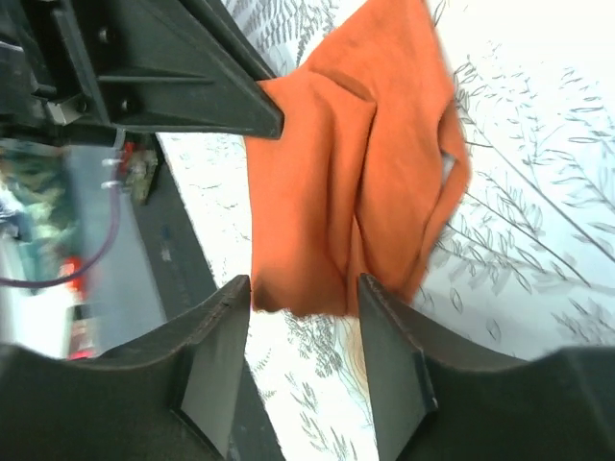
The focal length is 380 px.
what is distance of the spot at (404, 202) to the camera 14.2 centimeters.
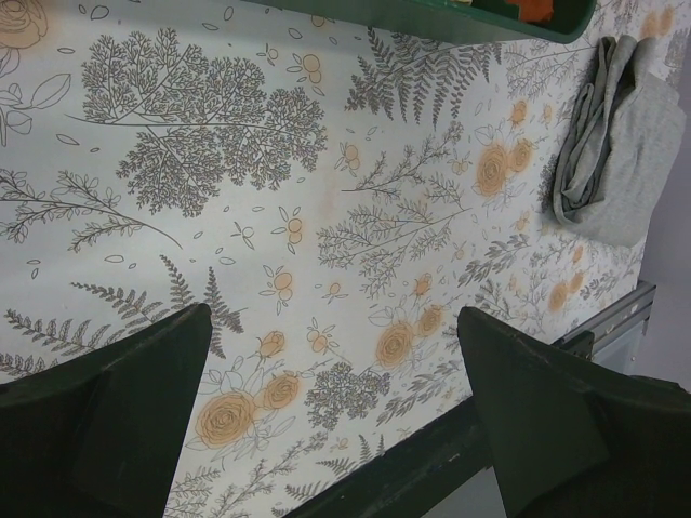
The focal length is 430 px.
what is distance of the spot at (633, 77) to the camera 39.6 centimeters.
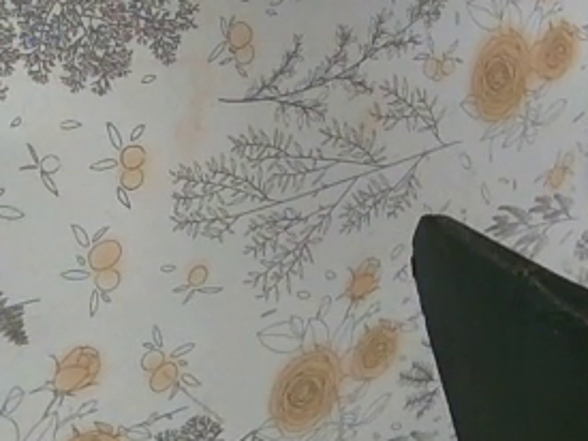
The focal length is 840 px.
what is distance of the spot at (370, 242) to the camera 38.5 centimeters.
